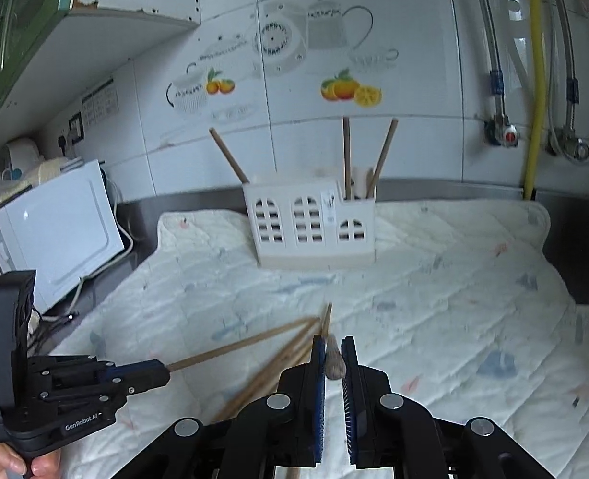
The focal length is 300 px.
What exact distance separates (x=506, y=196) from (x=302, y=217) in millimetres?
335

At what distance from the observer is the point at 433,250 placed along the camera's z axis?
1.472ft

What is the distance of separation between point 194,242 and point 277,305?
12.19 inches

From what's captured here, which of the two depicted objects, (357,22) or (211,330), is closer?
(211,330)

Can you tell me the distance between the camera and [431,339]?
28.0 centimetres

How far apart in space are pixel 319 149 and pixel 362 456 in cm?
49.1

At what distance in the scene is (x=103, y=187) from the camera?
23.79 inches

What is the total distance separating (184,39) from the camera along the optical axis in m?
0.477

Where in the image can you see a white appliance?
(57,232)

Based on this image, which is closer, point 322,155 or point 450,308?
point 450,308

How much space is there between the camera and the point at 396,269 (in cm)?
42.1

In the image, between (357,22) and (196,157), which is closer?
(357,22)

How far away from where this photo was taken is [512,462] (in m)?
0.039

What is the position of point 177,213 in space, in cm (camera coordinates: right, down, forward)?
(-25.8, -6.2, 61.7)

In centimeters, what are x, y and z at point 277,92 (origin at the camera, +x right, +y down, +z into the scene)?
(-3.5, -26.0, 47.8)

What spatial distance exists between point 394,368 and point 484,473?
0.237 m

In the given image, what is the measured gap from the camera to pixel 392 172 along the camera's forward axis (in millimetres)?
475

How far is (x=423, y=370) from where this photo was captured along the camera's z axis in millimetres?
244

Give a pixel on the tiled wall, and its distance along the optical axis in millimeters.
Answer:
[474, 64], 346 millimeters
